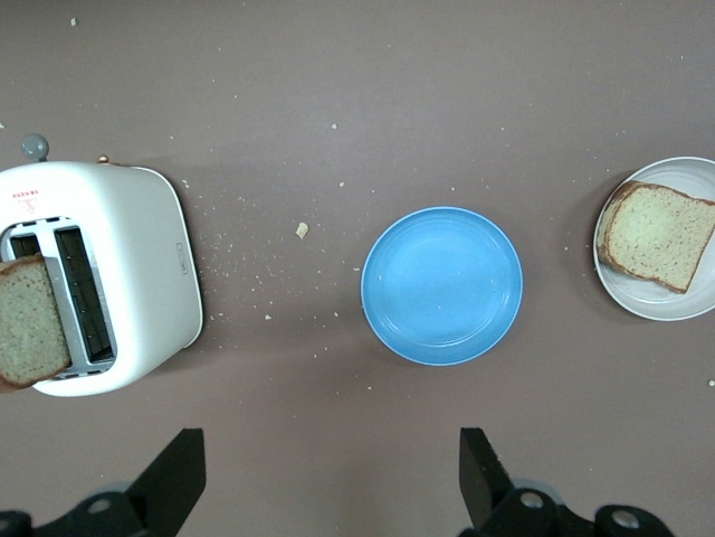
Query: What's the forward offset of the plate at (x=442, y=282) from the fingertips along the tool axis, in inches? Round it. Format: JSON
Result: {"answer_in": 15}
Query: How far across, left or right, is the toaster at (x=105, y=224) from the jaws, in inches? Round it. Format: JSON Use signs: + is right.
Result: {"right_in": -9}
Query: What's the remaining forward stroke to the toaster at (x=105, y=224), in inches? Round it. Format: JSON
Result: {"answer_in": 9}
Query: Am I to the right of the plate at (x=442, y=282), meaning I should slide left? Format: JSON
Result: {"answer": false}
